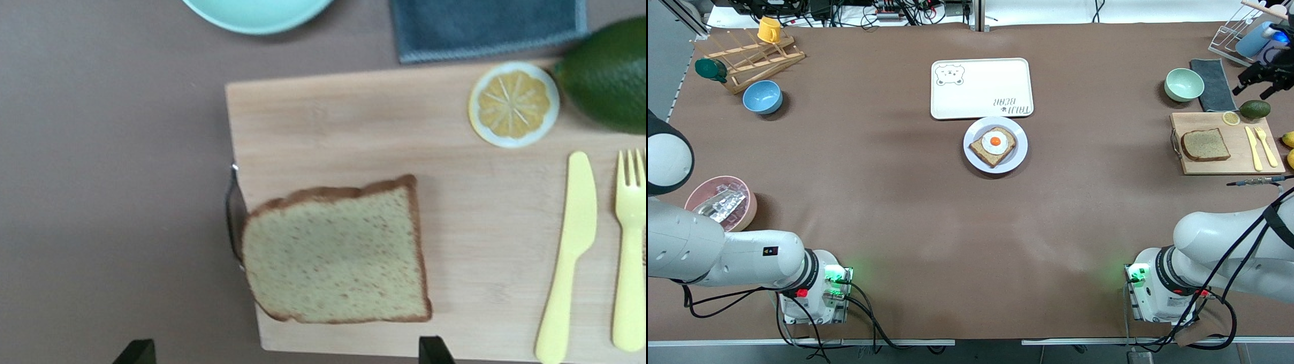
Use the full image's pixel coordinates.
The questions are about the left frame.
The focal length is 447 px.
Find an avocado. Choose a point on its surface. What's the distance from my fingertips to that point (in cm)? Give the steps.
Where the fingertips would meet: pixel (288, 343), depth ≈ 16.4 cm
Avocado: pixel (625, 89), depth ≈ 23.8 cm
Forward = object depth − fingertip depth = 23.8 − 16.4 = 7.4 cm
Right of the fingertips ≈ 17.7 cm
Down from the fingertips ≈ -11.0 cm
Distance = √(forward² + right² + down²) = √(7.4² + 17.7² + (-11.0)²) = 22.1 cm
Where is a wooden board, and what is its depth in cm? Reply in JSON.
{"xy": [349, 123], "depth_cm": 32.9}
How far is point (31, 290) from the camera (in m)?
0.444
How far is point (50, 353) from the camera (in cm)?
46.5
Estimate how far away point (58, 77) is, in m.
0.369
